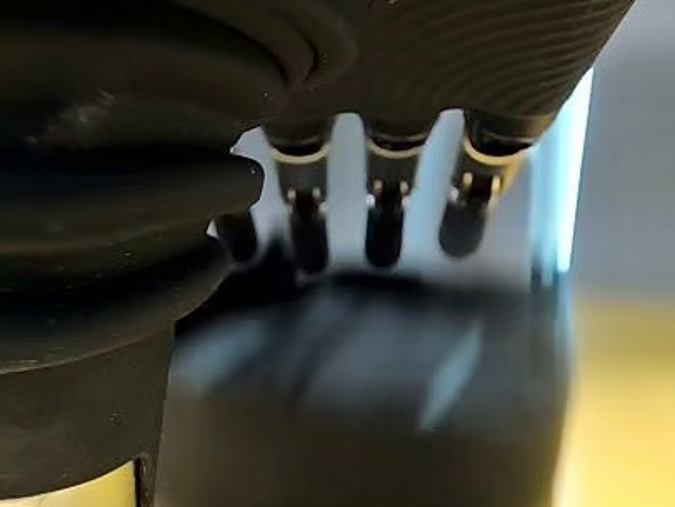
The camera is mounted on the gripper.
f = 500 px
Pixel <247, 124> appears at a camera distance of 2.7 inches.
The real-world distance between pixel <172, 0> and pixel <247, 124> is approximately 0.8 inches.
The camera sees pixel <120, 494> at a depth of 2.7 inches.
